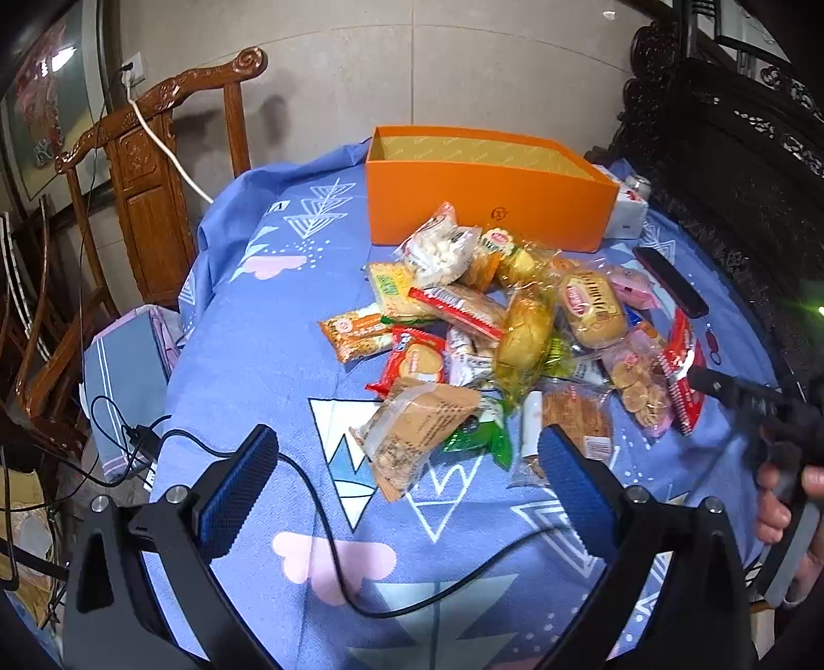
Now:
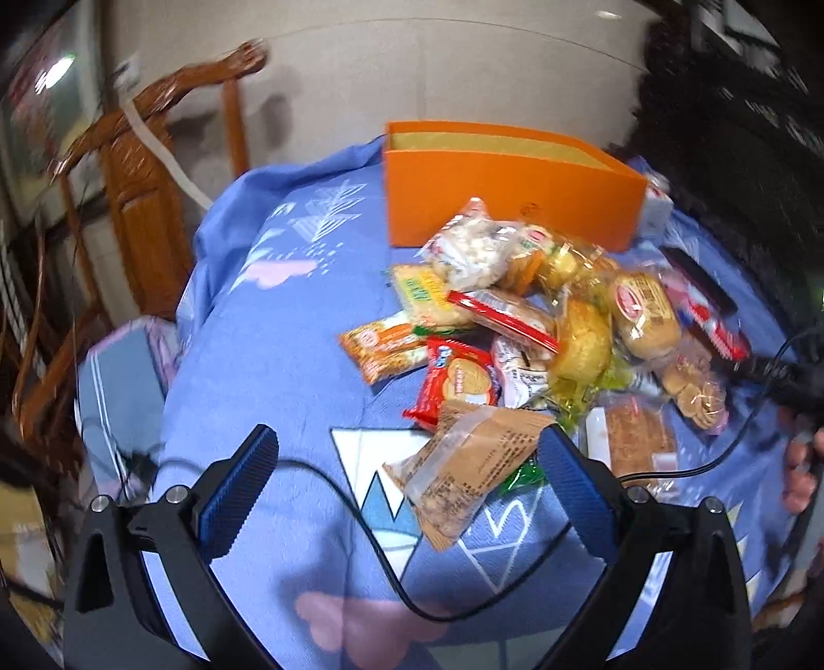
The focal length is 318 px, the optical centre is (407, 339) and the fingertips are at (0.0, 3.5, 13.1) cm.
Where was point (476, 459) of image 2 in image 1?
[415, 422]
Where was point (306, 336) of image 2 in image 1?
[292, 324]
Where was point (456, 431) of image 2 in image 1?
[400, 399]
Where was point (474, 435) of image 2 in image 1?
[414, 403]
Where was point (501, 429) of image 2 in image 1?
[437, 400]
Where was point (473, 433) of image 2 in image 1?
[414, 402]
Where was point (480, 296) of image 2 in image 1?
[437, 292]
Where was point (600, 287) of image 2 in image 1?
[550, 285]
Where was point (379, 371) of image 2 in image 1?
[351, 353]
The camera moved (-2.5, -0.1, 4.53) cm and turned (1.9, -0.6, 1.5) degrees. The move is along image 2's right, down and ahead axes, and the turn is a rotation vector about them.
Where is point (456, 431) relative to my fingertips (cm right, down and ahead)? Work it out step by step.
Same point in image 1: (400, 399)
Lens distortion: small
Without the rotation = (400, 399) rotated by (-1.9, 0.6, -1.5) degrees = (405, 410)
Disparity in x = 405 - 456 = -51 px
Pixels from centre = 405 - 407 = -2 px
Depth = (focal length · move right - pixels from centre · move ahead) / disparity = (318 · (-2.5) - (-2) · 4.53) / (-51) = (-795 - (-9.06)) / (-51) = -785.94 / (-51) = 15.4 cm
Right of the camera ≈ 2.5 cm
Down from the camera ≈ 4.6 cm
From the fingertips = (right, down, depth) - fingertips = (2.5, 4.6, 15.4) - (0.0, 3.5, 13.1) = (2.5, 1.1, 2.3) cm
Is that point where the fingertips would close? no
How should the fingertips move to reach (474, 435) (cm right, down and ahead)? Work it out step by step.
Same point in image 1: (414, 403)
Lens distortion: small
Without the rotation = (414, 403) rotated by (-1.9, 0.6, -1.5) degrees = (419, 414)
Disparity in x = 419 - 474 = -55 px
Pixels from centre = 419 - 407 = 12 px
Depth = (focal length · move right - pixels from centre · move ahead) / disparity = (318 · (-2.5) - 12 · 4.53) / (-55) = (-795 - 54.36) / (-55) = -849.36 / (-55) = 15.4 cm
Right of the camera ≈ 3.4 cm
Down from the camera ≈ 4.9 cm
From the fingertips = (right, down, depth) - fingertips = (3.4, 4.9, 15.4) - (0.0, 3.5, 13.1) = (3.4, 1.4, 2.3) cm
Is that point where the fingertips would close? no
